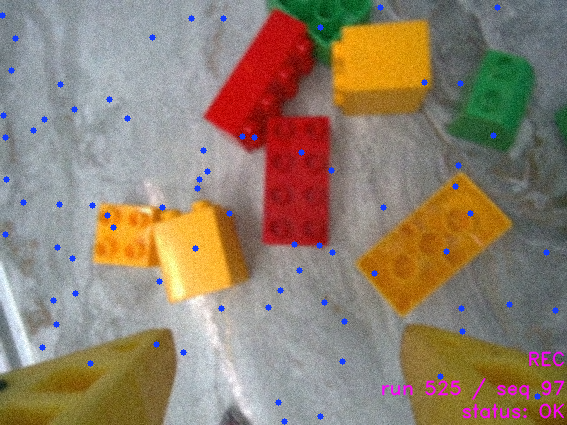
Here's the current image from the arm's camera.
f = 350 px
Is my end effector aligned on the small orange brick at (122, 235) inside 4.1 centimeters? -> nope
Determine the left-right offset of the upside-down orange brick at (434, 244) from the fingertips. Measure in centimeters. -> right 6.7 centimeters
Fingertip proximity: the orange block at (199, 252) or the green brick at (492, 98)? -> the orange block
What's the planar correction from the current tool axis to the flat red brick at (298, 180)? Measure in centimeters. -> right 0.6 centimeters; up 1.4 centimeters
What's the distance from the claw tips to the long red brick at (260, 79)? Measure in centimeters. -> 12.2 centimeters
